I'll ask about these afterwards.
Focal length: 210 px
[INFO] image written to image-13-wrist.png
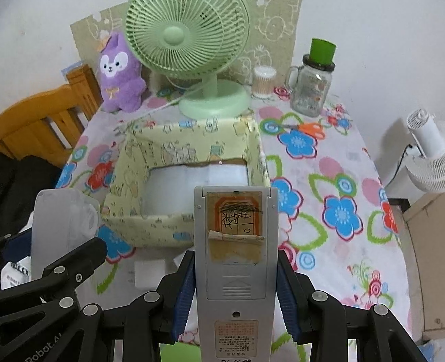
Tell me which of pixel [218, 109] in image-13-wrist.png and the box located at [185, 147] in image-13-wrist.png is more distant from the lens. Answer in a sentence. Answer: It would be pixel [218, 109] in image-13-wrist.png.
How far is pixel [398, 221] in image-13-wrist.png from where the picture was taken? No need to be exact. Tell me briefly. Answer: Looks like 102 centimetres.
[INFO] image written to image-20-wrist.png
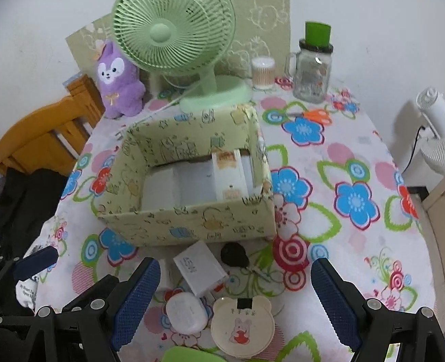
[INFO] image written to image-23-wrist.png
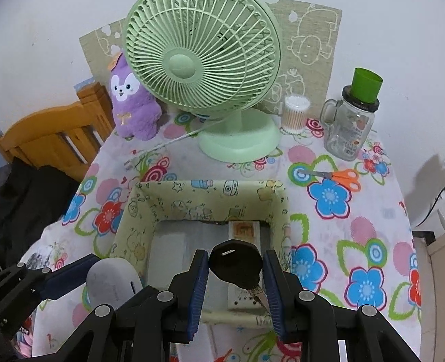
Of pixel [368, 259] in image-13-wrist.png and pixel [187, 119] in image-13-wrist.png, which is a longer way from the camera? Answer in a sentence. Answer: It would be pixel [187, 119] in image-13-wrist.png.
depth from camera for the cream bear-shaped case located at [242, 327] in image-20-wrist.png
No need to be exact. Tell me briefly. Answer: Estimated at 19 centimetres.
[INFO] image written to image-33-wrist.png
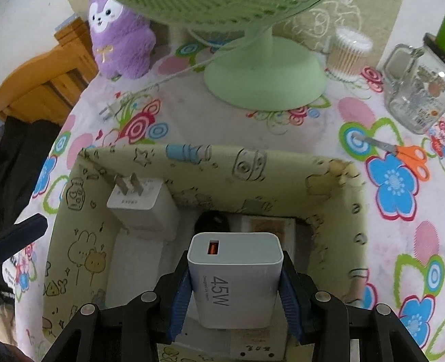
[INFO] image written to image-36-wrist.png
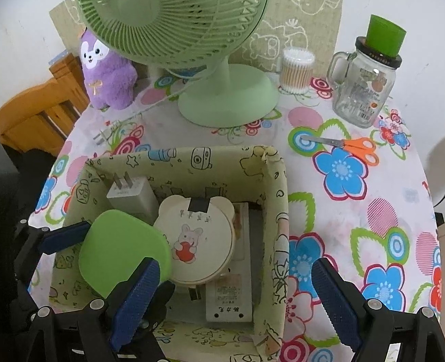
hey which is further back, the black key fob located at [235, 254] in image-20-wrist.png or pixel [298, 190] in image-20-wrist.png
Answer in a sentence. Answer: Pixel [298, 190] in image-20-wrist.png is deeper.
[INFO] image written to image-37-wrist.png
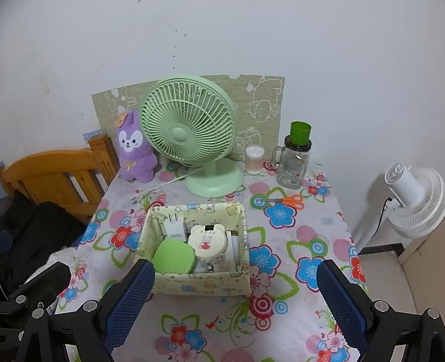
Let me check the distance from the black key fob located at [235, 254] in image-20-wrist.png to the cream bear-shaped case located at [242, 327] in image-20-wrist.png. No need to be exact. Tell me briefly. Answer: 9 centimetres
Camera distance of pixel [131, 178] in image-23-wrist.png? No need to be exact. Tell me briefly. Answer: Estimated at 40 centimetres.
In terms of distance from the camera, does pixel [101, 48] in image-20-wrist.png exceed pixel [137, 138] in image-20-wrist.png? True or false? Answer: true
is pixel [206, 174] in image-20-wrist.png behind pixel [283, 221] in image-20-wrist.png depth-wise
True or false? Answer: true
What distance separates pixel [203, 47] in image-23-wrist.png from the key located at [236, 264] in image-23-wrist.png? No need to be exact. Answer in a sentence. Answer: The distance is about 21 centimetres.
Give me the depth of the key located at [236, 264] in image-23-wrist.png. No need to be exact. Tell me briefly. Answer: 11 centimetres.
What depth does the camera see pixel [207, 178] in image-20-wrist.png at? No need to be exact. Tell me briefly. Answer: 33 centimetres.
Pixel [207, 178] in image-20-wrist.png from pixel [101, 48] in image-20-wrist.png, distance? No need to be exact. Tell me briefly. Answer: About 46 centimetres, straight-line.
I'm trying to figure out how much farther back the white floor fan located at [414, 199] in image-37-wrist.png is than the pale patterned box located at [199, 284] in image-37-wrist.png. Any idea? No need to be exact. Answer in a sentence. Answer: That's about 19 centimetres.
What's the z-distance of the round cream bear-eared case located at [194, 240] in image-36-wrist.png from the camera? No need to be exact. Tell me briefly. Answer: 16 centimetres.
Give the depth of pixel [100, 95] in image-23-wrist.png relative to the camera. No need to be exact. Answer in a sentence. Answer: It's roughly 46 centimetres from the lens.
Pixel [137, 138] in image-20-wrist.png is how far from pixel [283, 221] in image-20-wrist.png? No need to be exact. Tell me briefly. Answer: approx 25 centimetres
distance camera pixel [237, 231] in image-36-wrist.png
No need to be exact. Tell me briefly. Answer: Estimated at 20 centimetres.
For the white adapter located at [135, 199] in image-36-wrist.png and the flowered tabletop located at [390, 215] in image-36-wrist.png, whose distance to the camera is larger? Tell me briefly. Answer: The flowered tabletop, I'd say.
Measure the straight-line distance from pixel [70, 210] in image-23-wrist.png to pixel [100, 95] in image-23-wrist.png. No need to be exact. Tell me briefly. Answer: Best guess: 30 centimetres.
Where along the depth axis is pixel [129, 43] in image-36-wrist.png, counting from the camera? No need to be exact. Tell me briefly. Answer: 17 centimetres from the camera.
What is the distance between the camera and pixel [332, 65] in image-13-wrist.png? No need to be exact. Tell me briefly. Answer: Approximately 35 centimetres.
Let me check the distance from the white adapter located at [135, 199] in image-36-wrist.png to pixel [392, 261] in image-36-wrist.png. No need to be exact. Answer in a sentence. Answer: They're about 30 centimetres apart.
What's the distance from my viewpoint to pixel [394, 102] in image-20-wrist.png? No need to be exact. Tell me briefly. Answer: 51 centimetres, roughly.
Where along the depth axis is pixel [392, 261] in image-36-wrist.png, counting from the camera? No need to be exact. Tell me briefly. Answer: 18 centimetres or so.
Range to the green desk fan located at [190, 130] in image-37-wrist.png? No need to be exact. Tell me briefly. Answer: Looks like 40 centimetres.
